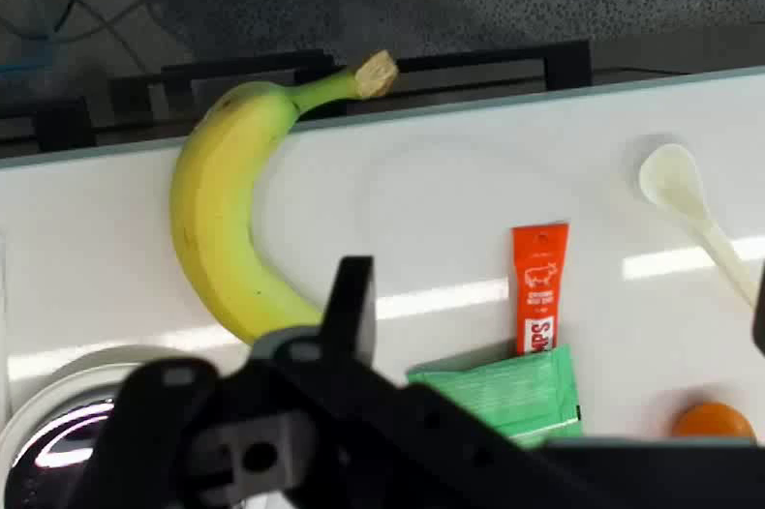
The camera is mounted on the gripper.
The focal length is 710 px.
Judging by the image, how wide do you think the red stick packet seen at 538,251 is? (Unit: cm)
I'd estimate 3.0 centimetres.
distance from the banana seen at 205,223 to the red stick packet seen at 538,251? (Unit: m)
Looks like 0.193 metres.
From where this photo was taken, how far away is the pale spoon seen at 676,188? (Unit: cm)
Around 43.4 centimetres.
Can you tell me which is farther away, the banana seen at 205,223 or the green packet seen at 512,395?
The green packet.
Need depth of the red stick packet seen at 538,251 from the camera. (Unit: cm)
The camera is 42.8 centimetres from the red stick packet seen at 538,251.
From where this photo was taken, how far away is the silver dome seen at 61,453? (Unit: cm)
Estimated at 38.6 centimetres.
